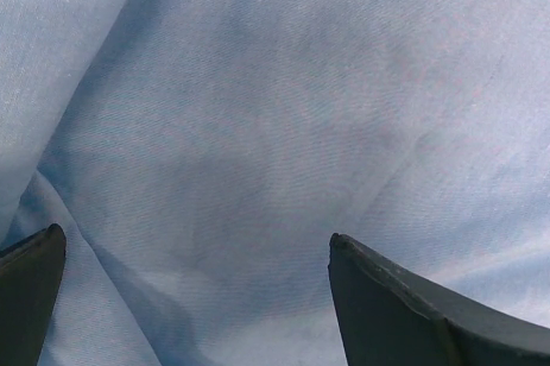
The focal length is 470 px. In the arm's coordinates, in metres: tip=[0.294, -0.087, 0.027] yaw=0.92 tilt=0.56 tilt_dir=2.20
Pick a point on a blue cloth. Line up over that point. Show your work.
Blue cloth: pixel (206, 84)
Where the gripper would land: (188, 219)
Error right in the image: about 0.006 m
Error up in the image: about 0.047 m
Image right, in the arm's axes = (cos(yaw), sin(yaw)) = (cos(0.92), sin(0.92)) = (0.606, 0.796)
Image up, in the arm's axes = (-sin(yaw), cos(yaw)) = (-0.796, 0.606)
Move = error right * image right + error up * image up = 0.006 * (0.606, 0.796) + 0.047 * (-0.796, 0.606) = (-0.034, 0.033) m
New position = tip + move = (0.294, -0.087) + (-0.034, 0.033) = (0.260, -0.054) m
Distance to move = sqrt((-0.034)^2 + 0.033^2) = 0.047 m
Lined up already (within 0.02 m)? 0.047 >= 0.02, so no
